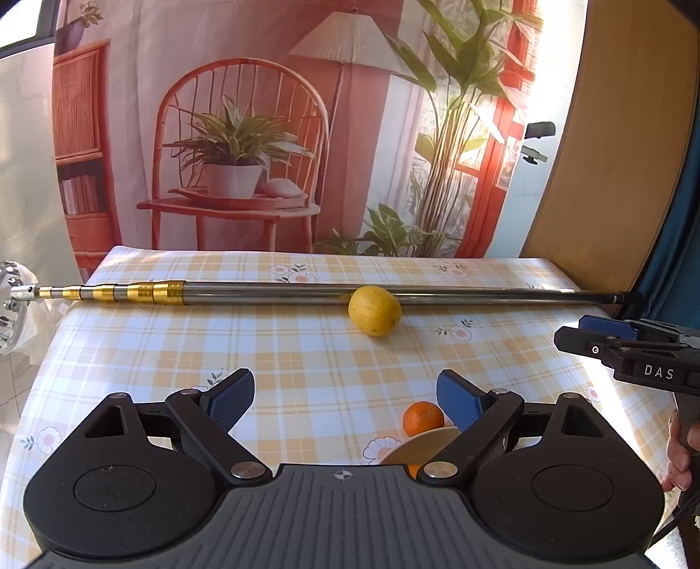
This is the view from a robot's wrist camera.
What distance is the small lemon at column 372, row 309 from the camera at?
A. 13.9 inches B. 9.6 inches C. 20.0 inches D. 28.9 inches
A.
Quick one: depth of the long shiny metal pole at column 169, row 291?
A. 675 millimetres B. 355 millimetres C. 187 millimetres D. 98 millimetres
B.
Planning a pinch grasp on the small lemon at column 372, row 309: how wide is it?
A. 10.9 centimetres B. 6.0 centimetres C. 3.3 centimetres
B.
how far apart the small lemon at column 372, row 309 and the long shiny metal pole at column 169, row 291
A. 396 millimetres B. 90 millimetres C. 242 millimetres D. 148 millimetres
C.
